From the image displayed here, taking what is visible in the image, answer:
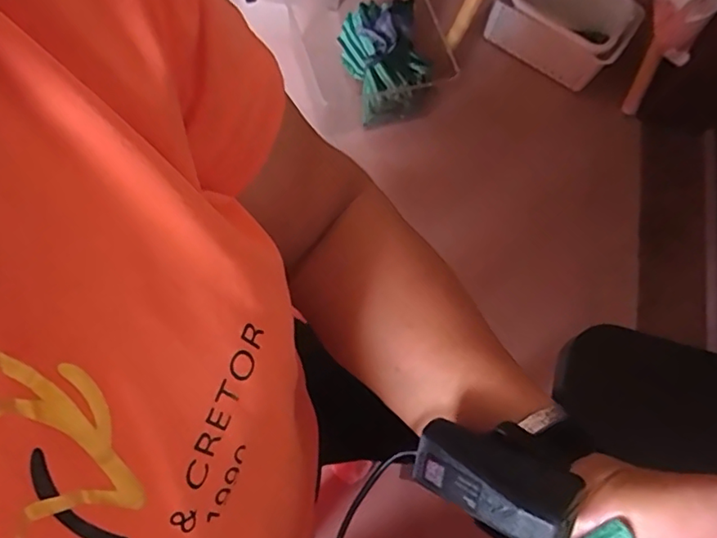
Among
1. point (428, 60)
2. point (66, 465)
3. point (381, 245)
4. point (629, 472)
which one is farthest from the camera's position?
point (428, 60)

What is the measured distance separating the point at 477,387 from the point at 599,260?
1.112 meters

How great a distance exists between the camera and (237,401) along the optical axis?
218 millimetres

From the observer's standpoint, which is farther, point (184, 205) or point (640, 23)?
point (640, 23)

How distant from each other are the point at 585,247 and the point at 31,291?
1293 mm

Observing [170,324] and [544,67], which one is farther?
[544,67]

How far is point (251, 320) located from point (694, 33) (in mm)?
1315

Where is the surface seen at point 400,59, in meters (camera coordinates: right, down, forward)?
(0.082, -0.439, 1.320)

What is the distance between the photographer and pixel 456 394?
0.942ft

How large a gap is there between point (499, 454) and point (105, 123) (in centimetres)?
19.6

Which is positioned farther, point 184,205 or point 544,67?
point 544,67

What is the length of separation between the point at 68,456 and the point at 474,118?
142.3cm

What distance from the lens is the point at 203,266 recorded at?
205 millimetres

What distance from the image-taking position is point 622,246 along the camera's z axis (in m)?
1.317

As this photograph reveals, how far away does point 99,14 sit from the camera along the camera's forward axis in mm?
175

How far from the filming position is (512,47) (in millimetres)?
1529

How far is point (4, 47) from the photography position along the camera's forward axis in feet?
0.501

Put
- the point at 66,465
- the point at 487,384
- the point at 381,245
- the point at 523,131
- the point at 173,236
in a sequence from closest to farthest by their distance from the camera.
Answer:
the point at 66,465, the point at 173,236, the point at 487,384, the point at 381,245, the point at 523,131

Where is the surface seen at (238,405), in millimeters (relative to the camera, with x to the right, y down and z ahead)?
(-48, 55, 218)

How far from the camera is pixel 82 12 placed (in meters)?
0.170

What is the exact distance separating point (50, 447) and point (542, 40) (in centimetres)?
152.0

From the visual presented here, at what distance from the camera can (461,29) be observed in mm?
1336

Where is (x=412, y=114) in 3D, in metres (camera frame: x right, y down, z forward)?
(0.114, -0.338, 1.369)
